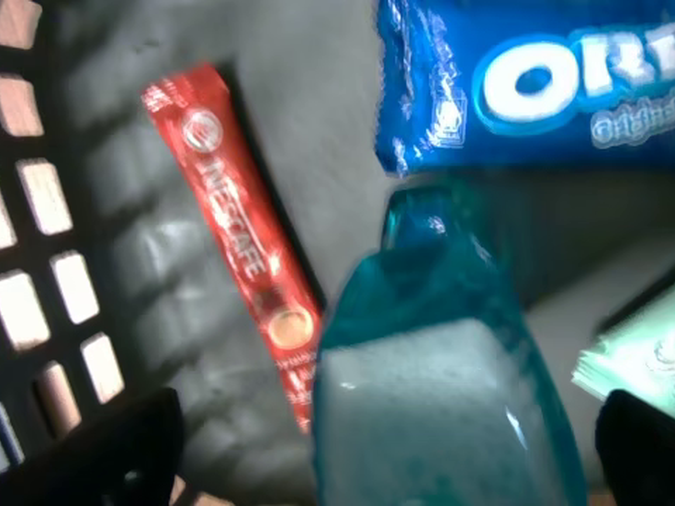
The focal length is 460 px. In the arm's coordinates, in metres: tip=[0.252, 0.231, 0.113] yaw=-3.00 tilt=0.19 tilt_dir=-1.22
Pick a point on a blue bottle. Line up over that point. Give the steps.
Blue bottle: pixel (442, 429)
Spot straight below the gripper: (395, 274)
Gap right in the image ~ 0.009 m
Gap up in the image ~ 0.022 m (as if seen from straight overhead; perspective puts the point's pixel below the landing spot)
Image right, in the arm's axes = (cos(yaw), sin(yaw)) = (cos(-3.00), sin(-3.00)) = (-0.990, -0.141)
Image up, in the arm's axes = (-sin(yaw), cos(yaw)) = (0.141, -0.990)
Move = gap right * image right + gap up * image up = 0.009 * (-0.990, -0.141) + 0.022 * (0.141, -0.990) = (-0.006, -0.023) m
Target = tip + move = (0.252, 0.231) + (-0.006, -0.023) = (0.246, 0.208) m
Length of the move = sqrt((-0.006)**2 + (-0.023)**2) = 0.024 m
Lined up before moving (within 0.02 m)? 0.024 >= 0.02, so no
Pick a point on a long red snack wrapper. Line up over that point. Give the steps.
Long red snack wrapper: pixel (189, 99)
Spot straight below the gripper: (395, 274)
Gap right in the image ~ -0.076 m
Gap up in the image ~ 0.068 m
Image right, in the arm's axes = (cos(yaw), sin(yaw)) = (cos(-3.00), sin(-3.00)) = (-0.990, -0.141)
Image up, in the arm's axes = (-sin(yaw), cos(yaw)) = (0.141, -0.990)
Move = gap right * image right + gap up * image up = -0.076 * (-0.990, -0.141) + 0.068 * (0.141, -0.990) = (0.085, -0.057) m
Target = tip + move = (0.252, 0.231) + (0.085, -0.057) = (0.337, 0.174) m
Length of the move = sqrt(0.085**2 + (-0.057)**2) = 0.102 m
Lined up before moving (within 0.02 m)? 0.102 >= 0.02, so no
